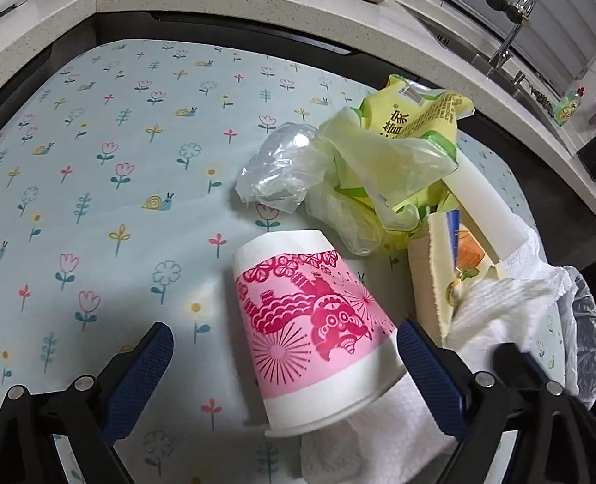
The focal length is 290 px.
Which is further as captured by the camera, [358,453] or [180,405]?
[180,405]

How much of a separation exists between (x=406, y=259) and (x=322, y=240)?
0.087 m

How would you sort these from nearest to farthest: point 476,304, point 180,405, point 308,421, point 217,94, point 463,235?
point 308,421, point 180,405, point 476,304, point 463,235, point 217,94

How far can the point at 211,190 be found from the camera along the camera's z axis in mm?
182

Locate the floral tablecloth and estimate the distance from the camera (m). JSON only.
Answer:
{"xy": [74, 199], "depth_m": 0.151}

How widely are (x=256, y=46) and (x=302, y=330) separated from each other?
14.35 inches

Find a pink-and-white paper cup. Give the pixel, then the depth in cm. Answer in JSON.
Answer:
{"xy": [310, 333], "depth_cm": 10.7}

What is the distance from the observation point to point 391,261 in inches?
7.68

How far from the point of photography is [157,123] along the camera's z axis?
201 millimetres

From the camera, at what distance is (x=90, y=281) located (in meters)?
0.132

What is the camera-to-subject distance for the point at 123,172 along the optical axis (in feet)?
0.560

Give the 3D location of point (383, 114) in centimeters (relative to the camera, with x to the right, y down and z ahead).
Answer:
(5.7, -8.4, 16.9)

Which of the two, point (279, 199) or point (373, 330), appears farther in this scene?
point (279, 199)

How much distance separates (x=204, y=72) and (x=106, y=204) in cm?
18.3

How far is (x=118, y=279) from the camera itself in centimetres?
13.8

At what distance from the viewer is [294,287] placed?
11.5 centimetres

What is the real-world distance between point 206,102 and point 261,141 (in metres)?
0.071

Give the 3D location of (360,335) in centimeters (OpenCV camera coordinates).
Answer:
(2.6, 3.9, 11.3)

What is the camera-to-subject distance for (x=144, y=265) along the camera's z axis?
5.78 inches
